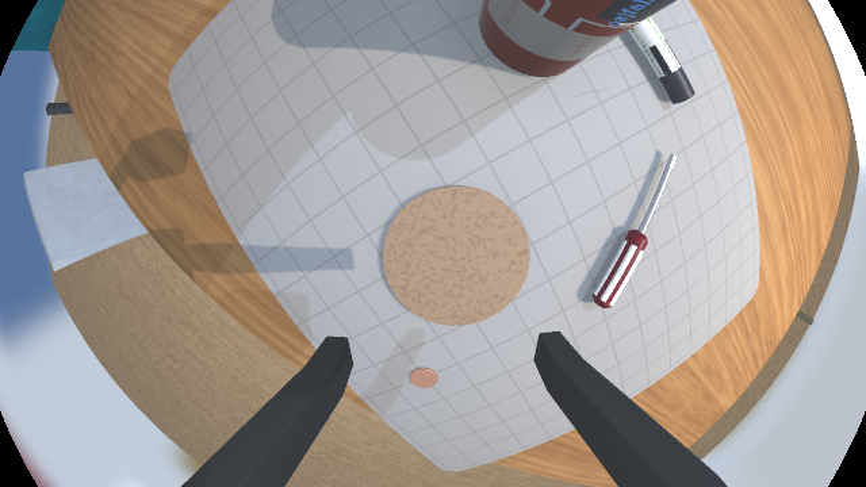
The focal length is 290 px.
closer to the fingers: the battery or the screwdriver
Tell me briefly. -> It's the screwdriver that's closer.
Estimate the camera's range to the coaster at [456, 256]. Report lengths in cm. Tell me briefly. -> Roughly 17.5 cm.
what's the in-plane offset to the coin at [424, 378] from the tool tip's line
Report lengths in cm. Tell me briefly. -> Shift 1.0 cm to the left and 9.9 cm down.
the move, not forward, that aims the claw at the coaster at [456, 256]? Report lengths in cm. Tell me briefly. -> Go 1.1 cm to the right and 0.2 cm up.
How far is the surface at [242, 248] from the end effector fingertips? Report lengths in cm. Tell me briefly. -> The surface at [242, 248] is 17.9 cm away.
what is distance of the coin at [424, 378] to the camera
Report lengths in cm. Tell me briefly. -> Maybe 20.7 cm.
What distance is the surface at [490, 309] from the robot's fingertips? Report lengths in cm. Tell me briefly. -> 10.0 cm, roughly.
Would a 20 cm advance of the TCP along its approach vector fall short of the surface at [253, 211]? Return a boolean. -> False
